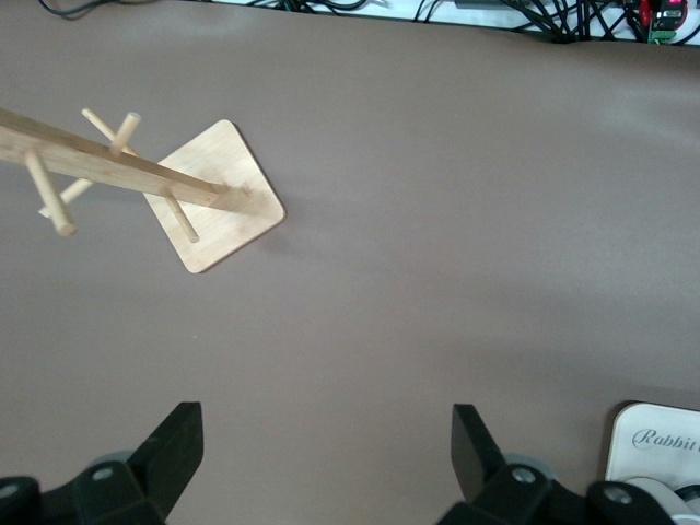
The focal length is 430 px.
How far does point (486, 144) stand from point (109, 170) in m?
0.432

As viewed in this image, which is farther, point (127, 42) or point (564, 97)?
point (127, 42)

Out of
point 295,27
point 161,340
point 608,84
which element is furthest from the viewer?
point 161,340

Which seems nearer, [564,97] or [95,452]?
[564,97]

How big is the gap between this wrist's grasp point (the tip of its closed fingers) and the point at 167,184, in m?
0.378

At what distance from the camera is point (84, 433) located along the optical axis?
626 mm

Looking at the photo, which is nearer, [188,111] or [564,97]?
[564,97]

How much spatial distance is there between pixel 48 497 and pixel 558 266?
0.559 metres

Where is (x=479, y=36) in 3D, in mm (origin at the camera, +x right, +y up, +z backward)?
(164, 299, -545)

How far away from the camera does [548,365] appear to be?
21.67 inches

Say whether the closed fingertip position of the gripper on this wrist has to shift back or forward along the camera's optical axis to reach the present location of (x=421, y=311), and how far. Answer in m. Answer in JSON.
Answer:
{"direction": "forward", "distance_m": 0.402}

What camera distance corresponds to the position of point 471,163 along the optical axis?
0.552 metres

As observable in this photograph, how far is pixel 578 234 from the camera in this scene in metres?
0.540

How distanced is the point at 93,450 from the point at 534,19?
0.856 m

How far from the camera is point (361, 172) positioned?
569mm

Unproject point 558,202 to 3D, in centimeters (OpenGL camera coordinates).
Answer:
(26.3, 8.3, -54.2)

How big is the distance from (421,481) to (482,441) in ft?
1.684

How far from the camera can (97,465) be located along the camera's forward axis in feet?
0.354

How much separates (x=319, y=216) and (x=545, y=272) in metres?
0.305

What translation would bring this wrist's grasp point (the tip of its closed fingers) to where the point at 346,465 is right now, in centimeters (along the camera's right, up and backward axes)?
(0.0, -21.2, -41.9)

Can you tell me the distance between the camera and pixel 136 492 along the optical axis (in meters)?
0.099

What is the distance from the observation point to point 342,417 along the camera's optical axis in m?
0.582

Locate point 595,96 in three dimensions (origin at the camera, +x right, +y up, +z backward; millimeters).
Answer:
(306, 215, -531)

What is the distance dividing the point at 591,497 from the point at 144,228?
2.068 ft

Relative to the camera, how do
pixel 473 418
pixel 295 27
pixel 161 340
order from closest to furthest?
1. pixel 473 418
2. pixel 295 27
3. pixel 161 340

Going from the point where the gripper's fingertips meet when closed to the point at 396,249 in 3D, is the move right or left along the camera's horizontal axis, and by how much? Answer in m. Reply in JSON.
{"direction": "right", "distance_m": 0.068}

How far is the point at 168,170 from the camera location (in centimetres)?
47.5
